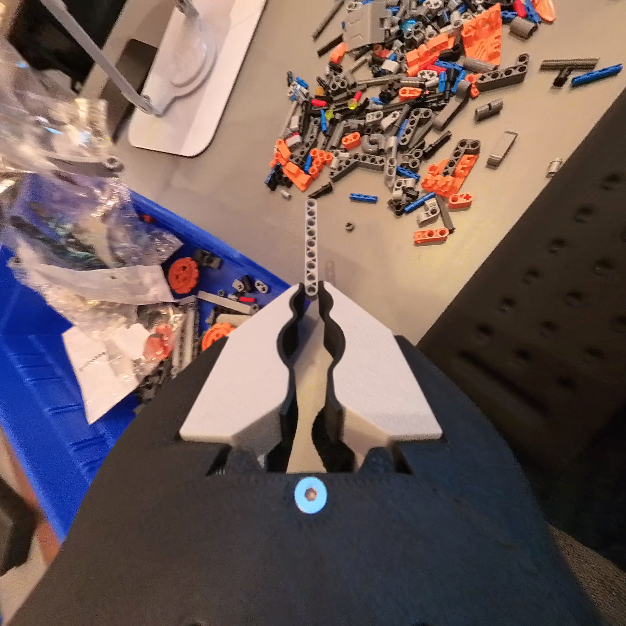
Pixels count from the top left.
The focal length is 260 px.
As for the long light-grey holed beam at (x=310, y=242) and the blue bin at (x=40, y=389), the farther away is the blue bin.
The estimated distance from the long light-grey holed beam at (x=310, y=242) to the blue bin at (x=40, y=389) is 30 centimetres.
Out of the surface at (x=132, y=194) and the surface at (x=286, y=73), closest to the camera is the surface at (x=132, y=194).
